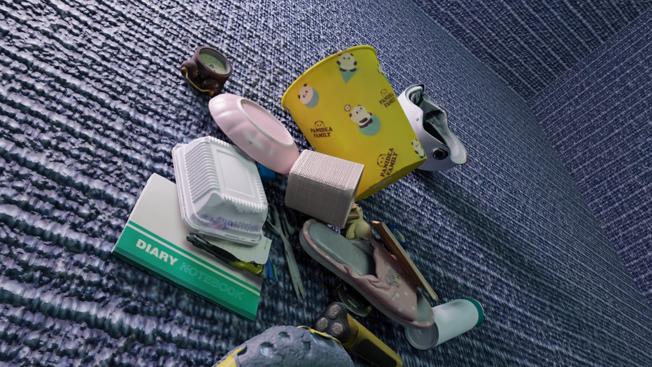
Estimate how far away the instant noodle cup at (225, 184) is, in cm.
70.9
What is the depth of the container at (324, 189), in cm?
79.2
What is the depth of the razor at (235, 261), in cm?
65.4
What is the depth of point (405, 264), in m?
0.856
